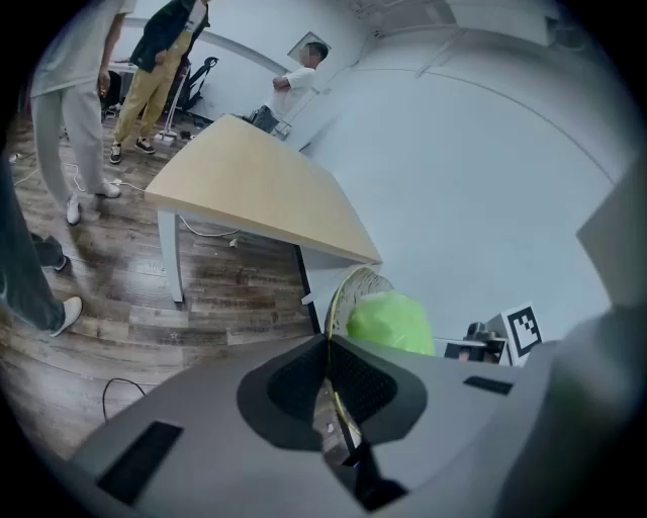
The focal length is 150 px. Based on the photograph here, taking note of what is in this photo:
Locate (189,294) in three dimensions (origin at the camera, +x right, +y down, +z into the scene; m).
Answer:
(-0.799, 0.214, 0.719)

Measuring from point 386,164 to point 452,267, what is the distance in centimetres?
80.6

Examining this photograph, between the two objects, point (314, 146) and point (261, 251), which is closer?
point (261, 251)

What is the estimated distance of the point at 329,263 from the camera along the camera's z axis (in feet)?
3.86

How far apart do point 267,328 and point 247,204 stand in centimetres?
84.1

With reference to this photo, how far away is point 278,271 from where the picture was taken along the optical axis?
125.3cm

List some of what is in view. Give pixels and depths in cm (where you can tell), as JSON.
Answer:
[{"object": "vegetable", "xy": [393, 322]}, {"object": "table", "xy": [253, 192], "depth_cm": 44.5}]

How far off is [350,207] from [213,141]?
2.853 feet

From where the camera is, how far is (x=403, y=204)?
815 mm

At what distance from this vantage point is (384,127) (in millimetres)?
980

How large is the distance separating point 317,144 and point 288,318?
6.483ft

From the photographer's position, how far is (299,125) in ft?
7.17

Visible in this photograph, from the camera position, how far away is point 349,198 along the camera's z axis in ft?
3.71

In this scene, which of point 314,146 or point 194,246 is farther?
point 314,146

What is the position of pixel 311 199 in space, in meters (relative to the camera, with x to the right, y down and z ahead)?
(-0.060, -0.282, 0.697)

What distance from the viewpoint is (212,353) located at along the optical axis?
0.65 m

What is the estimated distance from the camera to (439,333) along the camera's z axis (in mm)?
575

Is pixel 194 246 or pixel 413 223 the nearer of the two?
pixel 413 223
